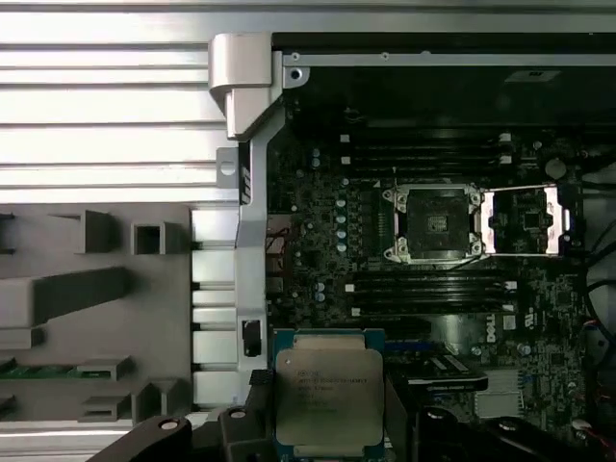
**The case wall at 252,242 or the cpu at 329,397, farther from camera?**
The case wall.

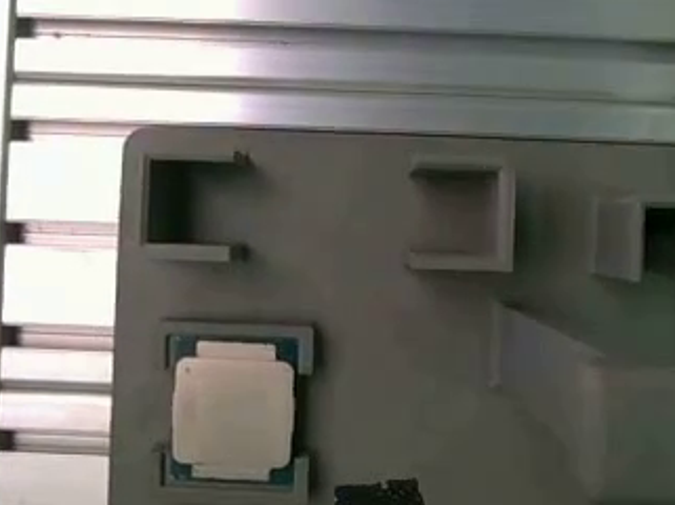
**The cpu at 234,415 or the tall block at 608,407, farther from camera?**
The cpu.

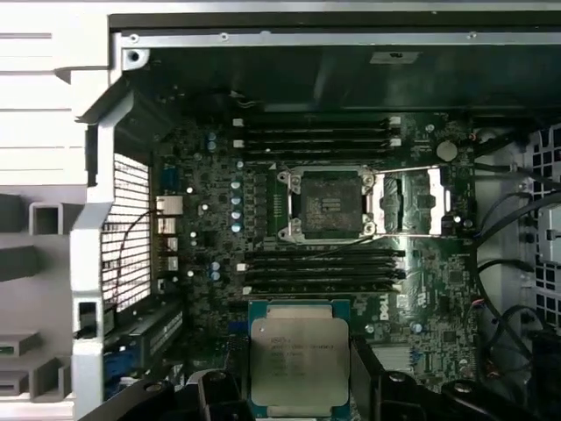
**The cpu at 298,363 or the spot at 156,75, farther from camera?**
The spot at 156,75.

